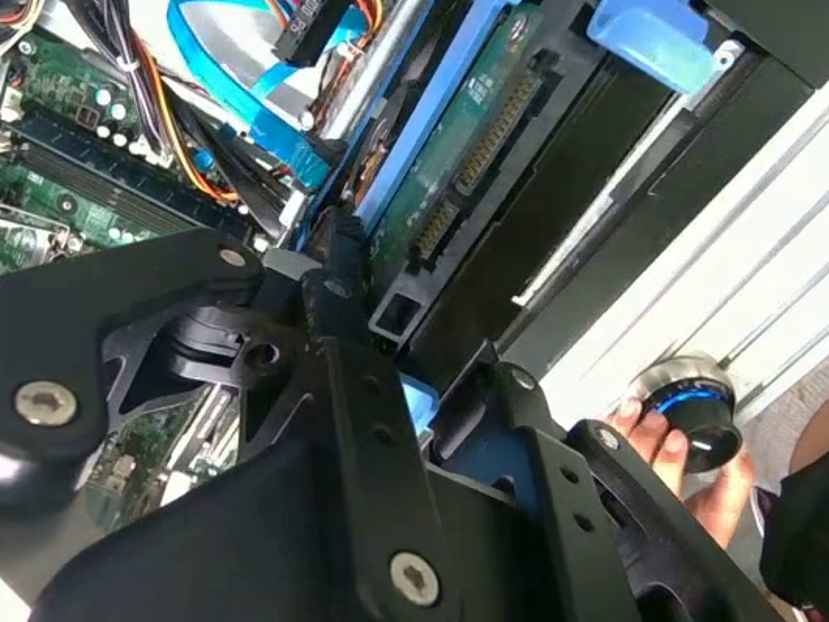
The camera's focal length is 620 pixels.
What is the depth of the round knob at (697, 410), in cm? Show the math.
True size ≈ 7.6 cm
Opposite edges: (664, 360), (730, 459)
Size in the image = √((730 − 664)² + (459 − 360)²) = 119 px
Depth = focal length × true size / size in the image = 620 × 7.6 / 119 = 39.6 cm
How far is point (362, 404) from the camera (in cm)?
8.4
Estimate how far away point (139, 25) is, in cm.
32.2
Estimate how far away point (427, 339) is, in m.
0.132
